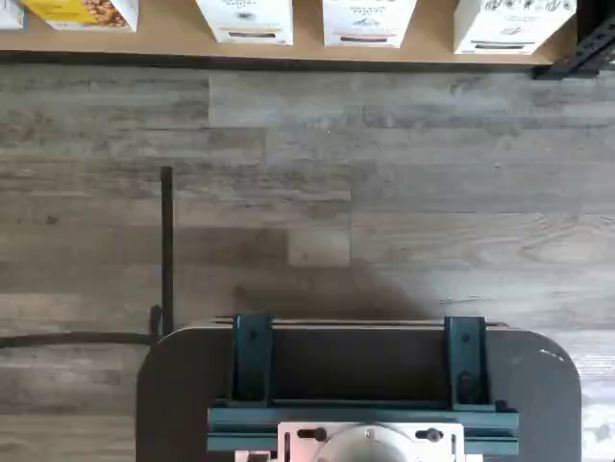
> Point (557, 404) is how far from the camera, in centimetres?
Roughly 65.3 centimetres.
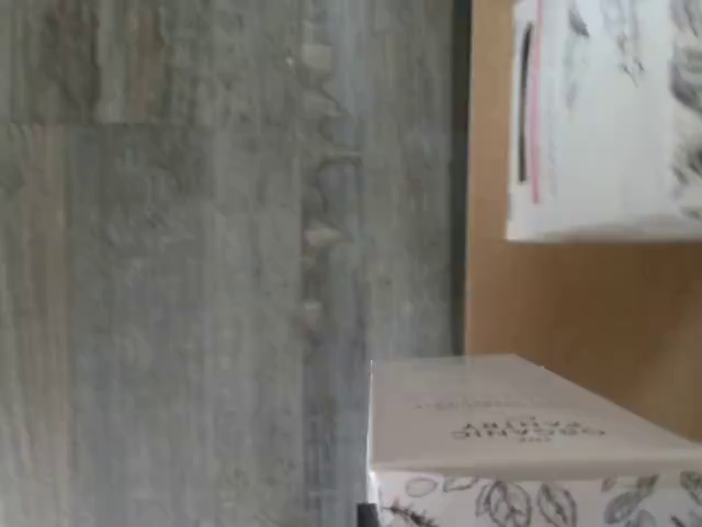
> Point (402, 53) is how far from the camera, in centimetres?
Roughly 41.2 centimetres.
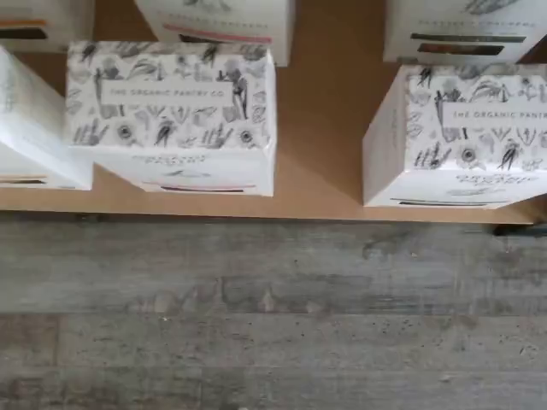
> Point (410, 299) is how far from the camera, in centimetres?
Roughly 53.8 centimetres.
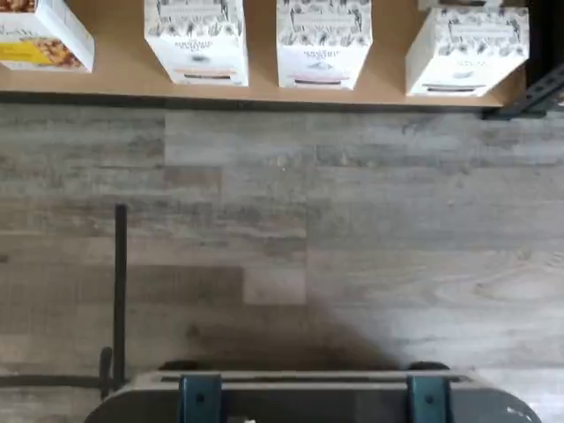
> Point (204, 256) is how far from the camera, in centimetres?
Roughly 90.6 centimetres.
